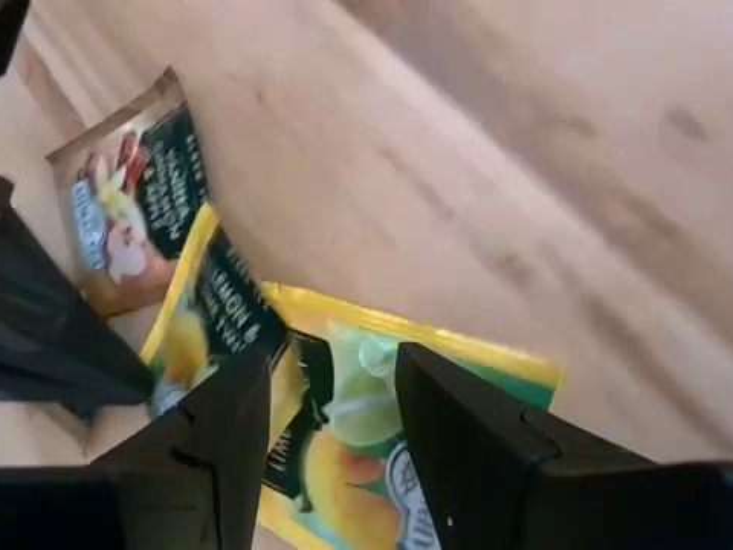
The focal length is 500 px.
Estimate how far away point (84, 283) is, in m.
0.183
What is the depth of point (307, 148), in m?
0.128
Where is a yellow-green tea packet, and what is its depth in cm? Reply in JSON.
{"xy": [219, 321], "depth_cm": 14.3}
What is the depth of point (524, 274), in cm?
9.9
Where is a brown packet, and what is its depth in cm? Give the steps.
Location: (130, 177)
Endpoints: (114, 114), (158, 302)
Size in pixels = sqrt((158 - 114)^2 + (302 - 114)^2) = 193 px
Real size: about 7.0 cm
Depth = focal length * real size / size in pixels = 500 * 7.0 / 193 = 18.1 cm
